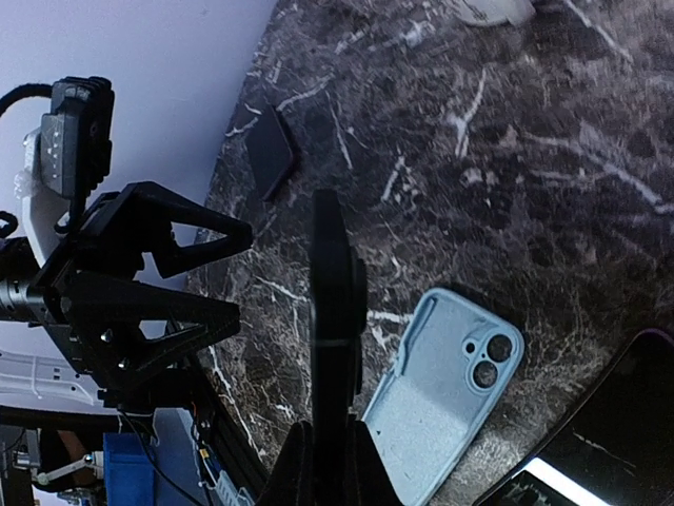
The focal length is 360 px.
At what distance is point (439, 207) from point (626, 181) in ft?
0.408

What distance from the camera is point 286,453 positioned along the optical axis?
0.245 ft

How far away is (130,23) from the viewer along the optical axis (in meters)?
0.481

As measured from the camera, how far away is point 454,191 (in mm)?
229

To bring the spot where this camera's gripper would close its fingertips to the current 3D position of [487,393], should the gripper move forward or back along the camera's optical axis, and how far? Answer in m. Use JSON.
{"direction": "forward", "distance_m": 0.090}

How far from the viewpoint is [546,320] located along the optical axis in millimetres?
169

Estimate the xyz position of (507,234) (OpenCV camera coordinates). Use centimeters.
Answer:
(10.6, -1.2, 19.6)

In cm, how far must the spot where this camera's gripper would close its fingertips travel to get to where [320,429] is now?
2.4

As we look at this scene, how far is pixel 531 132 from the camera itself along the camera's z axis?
18.9 centimetres

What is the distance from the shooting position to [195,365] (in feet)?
1.668

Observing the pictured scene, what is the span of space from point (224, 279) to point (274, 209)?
5.51 inches

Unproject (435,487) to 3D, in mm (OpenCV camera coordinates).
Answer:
(69, 149, 191)

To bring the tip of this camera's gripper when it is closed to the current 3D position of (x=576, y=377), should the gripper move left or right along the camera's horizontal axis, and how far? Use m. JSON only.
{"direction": "right", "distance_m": 0.128}

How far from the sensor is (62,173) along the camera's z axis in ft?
0.422

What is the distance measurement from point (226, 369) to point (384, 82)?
0.380 m

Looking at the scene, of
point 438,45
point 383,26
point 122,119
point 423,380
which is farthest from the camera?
point 122,119

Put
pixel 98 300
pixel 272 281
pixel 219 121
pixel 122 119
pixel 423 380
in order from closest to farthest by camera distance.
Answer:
pixel 98 300, pixel 423 380, pixel 272 281, pixel 122 119, pixel 219 121

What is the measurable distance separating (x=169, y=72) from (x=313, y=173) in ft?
1.323

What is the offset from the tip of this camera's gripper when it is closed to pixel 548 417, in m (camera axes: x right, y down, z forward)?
(0.118, 0.036, 0.061)

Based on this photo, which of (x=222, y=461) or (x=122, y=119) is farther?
(x=122, y=119)

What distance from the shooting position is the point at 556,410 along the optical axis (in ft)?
0.499

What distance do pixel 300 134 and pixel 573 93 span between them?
290 mm

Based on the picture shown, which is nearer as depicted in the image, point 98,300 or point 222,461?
point 98,300

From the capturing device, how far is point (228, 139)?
0.578 metres

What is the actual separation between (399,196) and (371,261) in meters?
0.055

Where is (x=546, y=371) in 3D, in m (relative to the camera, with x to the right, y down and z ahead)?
(0.117, 0.063, 0.162)

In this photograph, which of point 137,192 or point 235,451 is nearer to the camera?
point 137,192
